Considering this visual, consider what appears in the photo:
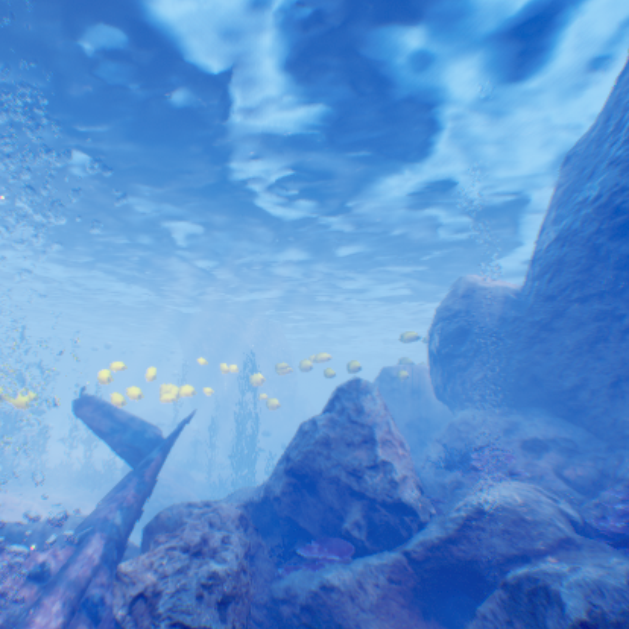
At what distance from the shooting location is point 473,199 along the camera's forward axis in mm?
19678

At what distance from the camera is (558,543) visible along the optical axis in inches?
321

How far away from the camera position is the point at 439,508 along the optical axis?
10525 mm

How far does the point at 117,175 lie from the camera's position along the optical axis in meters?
17.6

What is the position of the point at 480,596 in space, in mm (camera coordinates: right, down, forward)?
(2660, 4627, 8361)

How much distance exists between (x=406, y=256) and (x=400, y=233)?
344 cm

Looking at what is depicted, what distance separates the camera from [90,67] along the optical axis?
1186 cm

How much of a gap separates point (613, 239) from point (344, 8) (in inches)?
289

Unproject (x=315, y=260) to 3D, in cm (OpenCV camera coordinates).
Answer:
(-13, -302, 2754)

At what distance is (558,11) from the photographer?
10.8m

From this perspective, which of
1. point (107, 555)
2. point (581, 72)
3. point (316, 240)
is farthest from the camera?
point (316, 240)

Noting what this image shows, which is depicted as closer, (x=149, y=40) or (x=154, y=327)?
(x=149, y=40)

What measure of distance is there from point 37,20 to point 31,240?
1743 cm

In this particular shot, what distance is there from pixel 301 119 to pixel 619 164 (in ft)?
25.9

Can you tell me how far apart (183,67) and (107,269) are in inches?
831

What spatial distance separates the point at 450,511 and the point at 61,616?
630 centimetres

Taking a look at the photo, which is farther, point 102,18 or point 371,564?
point 102,18

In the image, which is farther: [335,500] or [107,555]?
[335,500]

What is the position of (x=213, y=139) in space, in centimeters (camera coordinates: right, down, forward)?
(-328, -558, 1522)

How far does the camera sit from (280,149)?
52.2 ft

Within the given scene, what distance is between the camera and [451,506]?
8711mm

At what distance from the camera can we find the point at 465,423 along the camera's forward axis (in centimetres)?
1292

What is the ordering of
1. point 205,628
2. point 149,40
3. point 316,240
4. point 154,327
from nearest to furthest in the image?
point 205,628
point 149,40
point 316,240
point 154,327
